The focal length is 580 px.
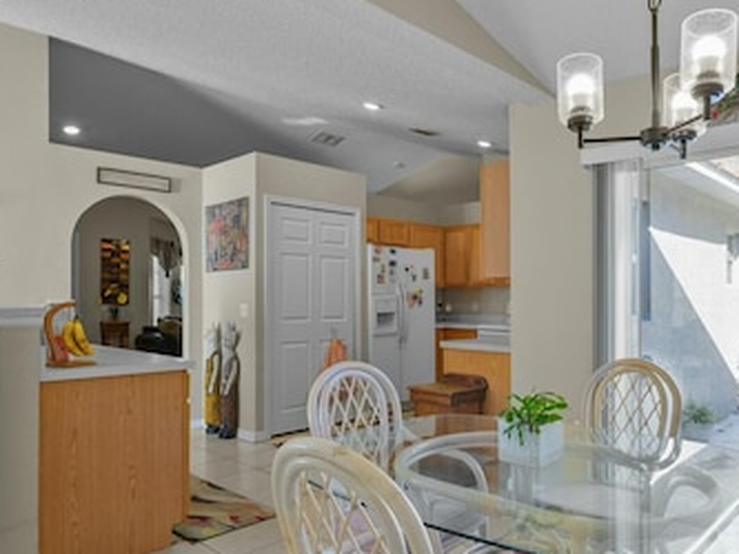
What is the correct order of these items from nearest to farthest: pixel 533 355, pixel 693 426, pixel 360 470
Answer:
pixel 360 470, pixel 693 426, pixel 533 355

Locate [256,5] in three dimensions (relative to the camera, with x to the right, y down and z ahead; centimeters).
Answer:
(-49, -127, 296)

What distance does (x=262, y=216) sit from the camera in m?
5.38

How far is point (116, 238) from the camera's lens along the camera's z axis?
9615 millimetres

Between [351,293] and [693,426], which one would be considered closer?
[693,426]

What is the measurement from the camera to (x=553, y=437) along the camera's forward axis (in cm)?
196

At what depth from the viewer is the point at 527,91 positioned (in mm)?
3487

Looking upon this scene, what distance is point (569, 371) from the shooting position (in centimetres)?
343

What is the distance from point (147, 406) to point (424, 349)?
3.79 meters

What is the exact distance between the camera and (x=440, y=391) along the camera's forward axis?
4869 mm

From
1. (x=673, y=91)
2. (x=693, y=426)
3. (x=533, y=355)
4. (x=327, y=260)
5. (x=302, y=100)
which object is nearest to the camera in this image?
(x=673, y=91)

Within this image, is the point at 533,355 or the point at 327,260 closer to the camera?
the point at 533,355

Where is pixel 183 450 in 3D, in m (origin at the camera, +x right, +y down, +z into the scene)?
(-0.94, 0.93, 3.31)

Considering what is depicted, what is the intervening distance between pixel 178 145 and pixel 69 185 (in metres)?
1.80

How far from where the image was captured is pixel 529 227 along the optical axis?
12.1 ft

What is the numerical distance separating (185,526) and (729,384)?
308 cm

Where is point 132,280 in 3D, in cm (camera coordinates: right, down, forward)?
(-343, 8, 973)

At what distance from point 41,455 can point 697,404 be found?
326 cm

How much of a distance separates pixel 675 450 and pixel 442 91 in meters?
2.61

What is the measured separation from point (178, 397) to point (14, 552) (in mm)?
895

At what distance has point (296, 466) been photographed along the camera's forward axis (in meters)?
1.21

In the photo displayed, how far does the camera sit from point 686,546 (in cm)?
128

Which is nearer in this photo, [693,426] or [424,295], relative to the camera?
[693,426]
